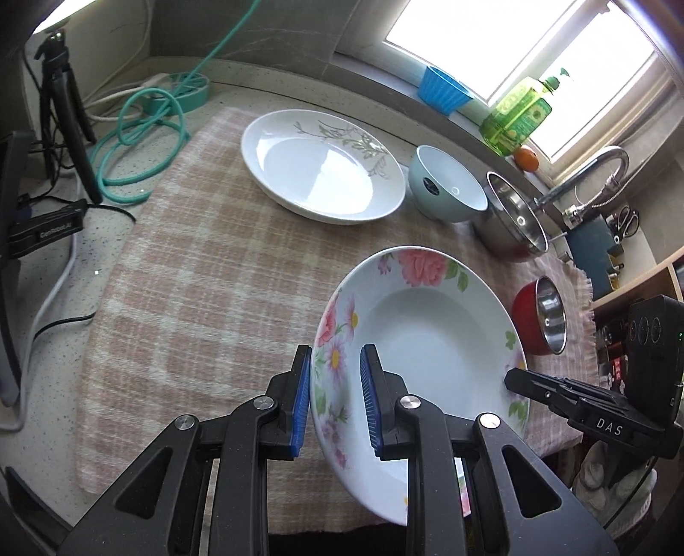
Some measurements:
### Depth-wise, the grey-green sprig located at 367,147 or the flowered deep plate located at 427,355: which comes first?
the flowered deep plate

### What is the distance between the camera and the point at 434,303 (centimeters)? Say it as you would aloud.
seventeen centimetres

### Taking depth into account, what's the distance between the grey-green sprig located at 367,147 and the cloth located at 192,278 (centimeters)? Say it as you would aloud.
twenty-four centimetres

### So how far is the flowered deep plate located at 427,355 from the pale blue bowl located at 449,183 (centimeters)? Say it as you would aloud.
twenty-three centimetres

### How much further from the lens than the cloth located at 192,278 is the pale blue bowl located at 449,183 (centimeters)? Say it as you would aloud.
twelve centimetres

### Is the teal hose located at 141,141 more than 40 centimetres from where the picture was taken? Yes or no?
no

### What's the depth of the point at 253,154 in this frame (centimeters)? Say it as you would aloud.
twenty-one centimetres

